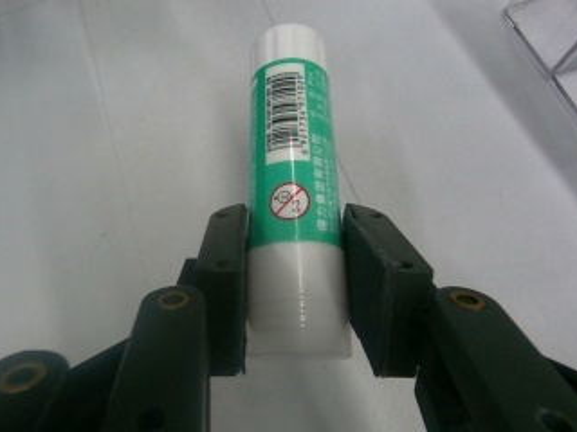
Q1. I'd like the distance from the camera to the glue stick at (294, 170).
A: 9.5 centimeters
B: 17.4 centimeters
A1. A

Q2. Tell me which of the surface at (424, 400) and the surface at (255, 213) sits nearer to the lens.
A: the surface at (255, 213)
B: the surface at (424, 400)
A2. B

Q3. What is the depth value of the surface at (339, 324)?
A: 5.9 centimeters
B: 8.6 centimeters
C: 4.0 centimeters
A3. B

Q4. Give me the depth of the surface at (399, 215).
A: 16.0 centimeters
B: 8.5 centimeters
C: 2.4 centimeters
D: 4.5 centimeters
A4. A

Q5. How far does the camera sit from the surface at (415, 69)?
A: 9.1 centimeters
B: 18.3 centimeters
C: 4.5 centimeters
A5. B

